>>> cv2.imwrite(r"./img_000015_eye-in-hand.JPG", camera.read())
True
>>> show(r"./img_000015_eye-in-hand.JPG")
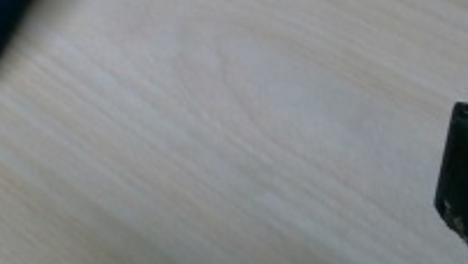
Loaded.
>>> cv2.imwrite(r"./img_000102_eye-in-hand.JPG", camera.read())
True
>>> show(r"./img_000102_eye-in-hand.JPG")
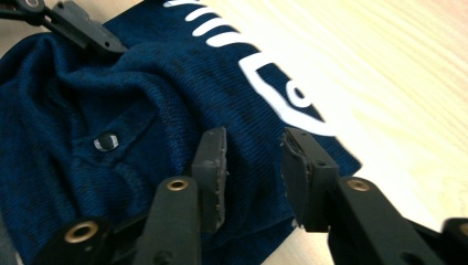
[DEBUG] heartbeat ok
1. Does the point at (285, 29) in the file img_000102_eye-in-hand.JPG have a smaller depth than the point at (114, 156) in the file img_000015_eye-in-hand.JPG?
no
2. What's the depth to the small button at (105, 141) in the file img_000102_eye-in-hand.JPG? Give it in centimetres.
14.0
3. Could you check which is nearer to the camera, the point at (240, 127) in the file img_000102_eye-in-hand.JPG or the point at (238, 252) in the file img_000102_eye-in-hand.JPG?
point at (240, 127) in the file img_000102_eye-in-hand.JPG
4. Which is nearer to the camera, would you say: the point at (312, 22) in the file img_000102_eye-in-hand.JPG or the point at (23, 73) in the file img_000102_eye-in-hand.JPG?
point at (23, 73) in the file img_000102_eye-in-hand.JPG
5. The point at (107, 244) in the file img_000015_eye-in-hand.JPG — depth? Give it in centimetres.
13.3
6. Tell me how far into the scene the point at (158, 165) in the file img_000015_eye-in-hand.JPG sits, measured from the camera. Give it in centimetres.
14.2
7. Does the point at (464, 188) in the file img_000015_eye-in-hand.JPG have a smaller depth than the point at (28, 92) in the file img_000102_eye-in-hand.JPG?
yes
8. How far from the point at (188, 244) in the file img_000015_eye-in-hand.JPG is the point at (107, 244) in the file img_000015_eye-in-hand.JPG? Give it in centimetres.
2.1
